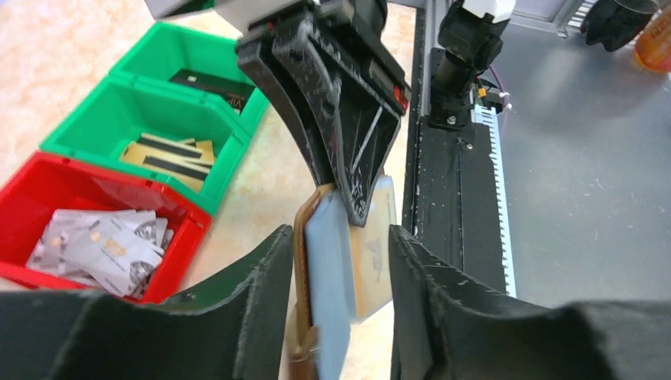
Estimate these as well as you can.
<question>The red bin at 57,182 is to the right of the end effector, true?</question>
<answer>Nope</answer>
<question>What left-right shift would put the TCP in line with the green bin at 126,108? Tell me briefly.</question>
<answer>Approximately 28 cm to the left.</answer>
<question>Depth to the red bin at 57,182, please. Tell me briefly.</question>
<answer>Estimated at 37 cm.</answer>
<question>From the tips of the fingers, how far forward along the approach axis is the green bin at 126,108? Tell me briefly.</question>
<answer>Close to 28 cm.</answer>
